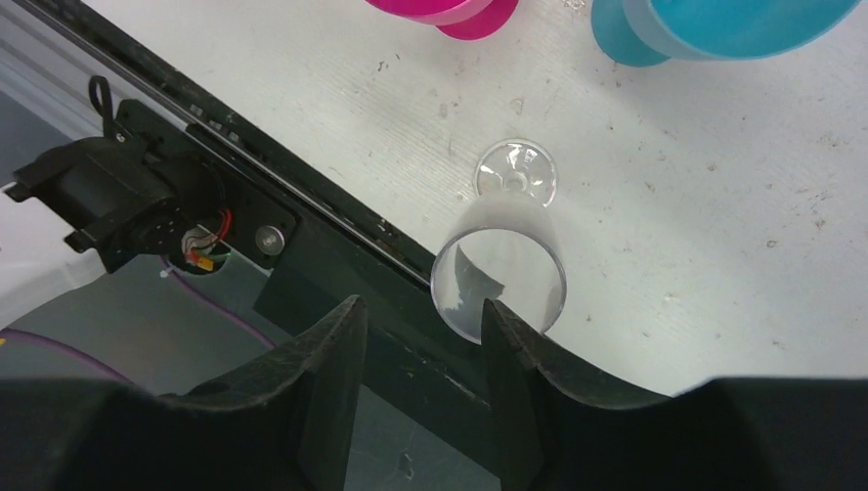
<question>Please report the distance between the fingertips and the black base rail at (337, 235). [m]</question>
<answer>0.285m, roughly.</answer>
